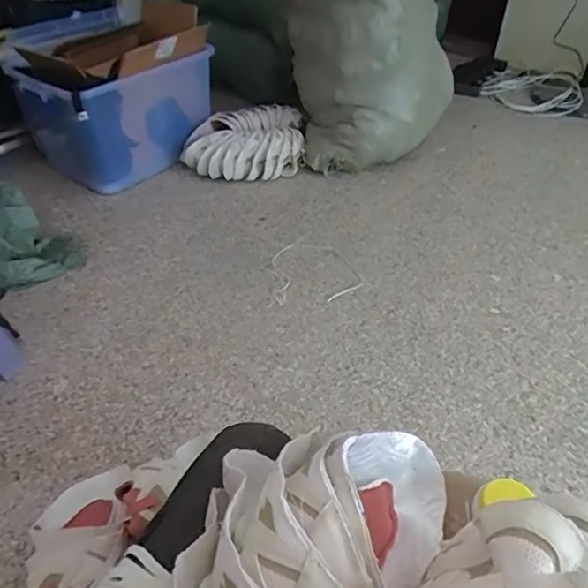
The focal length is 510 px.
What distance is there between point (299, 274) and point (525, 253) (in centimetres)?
63.4

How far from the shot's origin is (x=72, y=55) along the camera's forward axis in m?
1.455

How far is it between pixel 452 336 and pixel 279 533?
91.1cm

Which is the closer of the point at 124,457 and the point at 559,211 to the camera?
the point at 124,457

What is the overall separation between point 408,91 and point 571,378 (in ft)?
3.135

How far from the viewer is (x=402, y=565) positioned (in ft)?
1.647

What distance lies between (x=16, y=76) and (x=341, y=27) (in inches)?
37.78

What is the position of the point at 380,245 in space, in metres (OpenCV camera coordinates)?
(0.244, -0.139, 1.455)

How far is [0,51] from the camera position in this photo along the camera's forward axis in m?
1.478

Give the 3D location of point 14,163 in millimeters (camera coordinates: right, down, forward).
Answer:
(-937, -437, 1722)

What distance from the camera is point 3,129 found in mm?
1659

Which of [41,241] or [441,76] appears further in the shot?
[441,76]

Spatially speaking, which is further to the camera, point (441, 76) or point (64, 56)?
point (441, 76)

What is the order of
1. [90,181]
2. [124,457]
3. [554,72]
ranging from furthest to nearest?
1. [554,72]
2. [90,181]
3. [124,457]

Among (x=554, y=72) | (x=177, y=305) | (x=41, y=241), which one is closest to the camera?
(x=177, y=305)

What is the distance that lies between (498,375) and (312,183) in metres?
0.866

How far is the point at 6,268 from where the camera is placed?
1309 millimetres

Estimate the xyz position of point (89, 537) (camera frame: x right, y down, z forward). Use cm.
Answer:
(-29.3, 34.9, 73.6)

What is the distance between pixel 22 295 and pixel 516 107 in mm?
1899

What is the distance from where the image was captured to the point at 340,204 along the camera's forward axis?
1602 millimetres

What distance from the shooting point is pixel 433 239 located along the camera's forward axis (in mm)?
1486

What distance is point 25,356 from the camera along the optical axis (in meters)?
1.160

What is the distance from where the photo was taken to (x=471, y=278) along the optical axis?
1.365 meters
